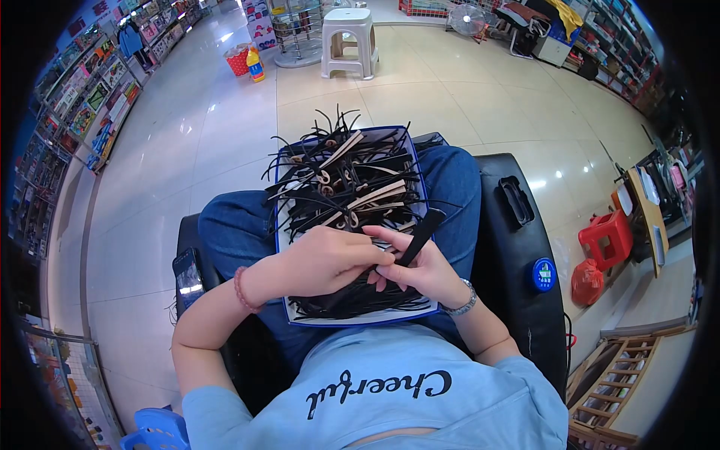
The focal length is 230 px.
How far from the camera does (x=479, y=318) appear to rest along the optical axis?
0.306 m

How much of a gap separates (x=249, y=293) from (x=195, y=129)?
5.581ft

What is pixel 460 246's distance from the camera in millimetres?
415

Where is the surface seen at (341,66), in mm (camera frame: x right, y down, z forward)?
(-120, -1073, 1258)

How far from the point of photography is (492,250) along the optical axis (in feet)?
1.385

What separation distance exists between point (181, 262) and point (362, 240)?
0.431 metres

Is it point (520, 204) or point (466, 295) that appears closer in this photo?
point (466, 295)

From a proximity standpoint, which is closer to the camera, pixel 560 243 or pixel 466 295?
pixel 466 295

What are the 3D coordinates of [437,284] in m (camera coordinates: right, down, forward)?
(0.091, 0.068, 0.254)

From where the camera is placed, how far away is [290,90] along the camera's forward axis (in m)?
1.386

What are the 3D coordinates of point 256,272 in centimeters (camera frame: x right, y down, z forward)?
(-11.5, 5.0, 23.6)

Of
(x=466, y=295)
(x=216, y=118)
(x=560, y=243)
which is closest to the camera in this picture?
(x=466, y=295)

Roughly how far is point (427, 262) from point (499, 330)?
0.716ft

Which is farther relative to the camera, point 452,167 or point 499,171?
point 499,171

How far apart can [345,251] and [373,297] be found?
8.19 inches

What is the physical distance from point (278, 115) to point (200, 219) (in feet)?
3.736

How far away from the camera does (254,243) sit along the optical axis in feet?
1.275

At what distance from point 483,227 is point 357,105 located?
3.724 ft

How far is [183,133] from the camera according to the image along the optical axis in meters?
1.260

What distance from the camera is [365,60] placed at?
120.9cm

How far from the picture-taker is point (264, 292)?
22.7 cm

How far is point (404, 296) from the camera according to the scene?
16.30 inches

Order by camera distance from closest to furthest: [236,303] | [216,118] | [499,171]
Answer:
[236,303] < [499,171] < [216,118]
